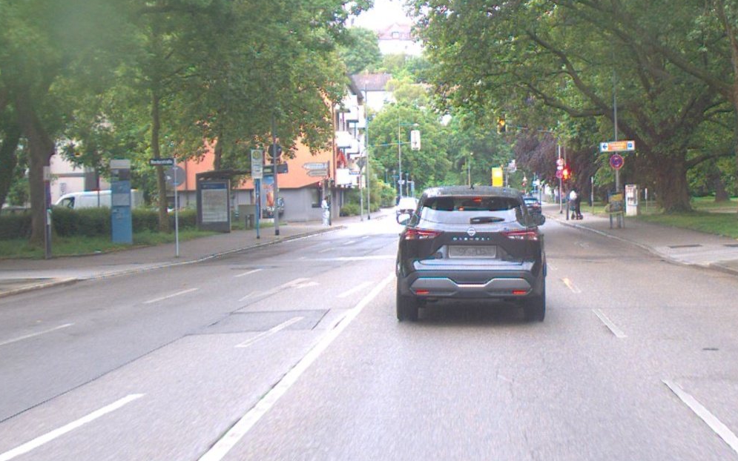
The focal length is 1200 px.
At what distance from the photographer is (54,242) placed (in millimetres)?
37865

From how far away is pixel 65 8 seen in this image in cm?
2835

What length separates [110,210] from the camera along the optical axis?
157 ft

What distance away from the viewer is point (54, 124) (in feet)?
138

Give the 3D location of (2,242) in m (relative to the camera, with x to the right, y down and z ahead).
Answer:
(-11.36, 0.35, 38.81)

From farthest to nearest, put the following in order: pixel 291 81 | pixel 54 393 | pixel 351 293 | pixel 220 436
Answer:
1. pixel 291 81
2. pixel 351 293
3. pixel 54 393
4. pixel 220 436

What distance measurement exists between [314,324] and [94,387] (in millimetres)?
4506

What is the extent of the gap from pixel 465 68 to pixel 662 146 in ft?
34.8

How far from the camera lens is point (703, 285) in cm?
1945

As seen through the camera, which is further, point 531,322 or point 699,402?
point 531,322

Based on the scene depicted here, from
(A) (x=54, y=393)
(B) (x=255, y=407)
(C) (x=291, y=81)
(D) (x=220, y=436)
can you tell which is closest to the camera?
(D) (x=220, y=436)

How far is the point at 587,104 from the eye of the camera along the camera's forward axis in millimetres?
70220

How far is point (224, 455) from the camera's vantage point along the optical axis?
7.16m

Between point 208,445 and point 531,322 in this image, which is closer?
point 208,445

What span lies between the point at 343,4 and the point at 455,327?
2106 centimetres

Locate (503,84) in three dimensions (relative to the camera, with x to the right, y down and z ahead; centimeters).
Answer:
(723, -750, 6378)

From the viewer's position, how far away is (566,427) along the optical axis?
7.97m

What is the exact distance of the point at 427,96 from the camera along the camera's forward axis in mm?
61803

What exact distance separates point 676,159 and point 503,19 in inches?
625

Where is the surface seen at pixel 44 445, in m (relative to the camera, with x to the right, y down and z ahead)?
(-2.01, 1.28, 7.76)

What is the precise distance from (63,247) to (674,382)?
99.4ft

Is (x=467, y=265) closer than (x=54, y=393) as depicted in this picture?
No

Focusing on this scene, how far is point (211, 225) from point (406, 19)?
14.3 metres
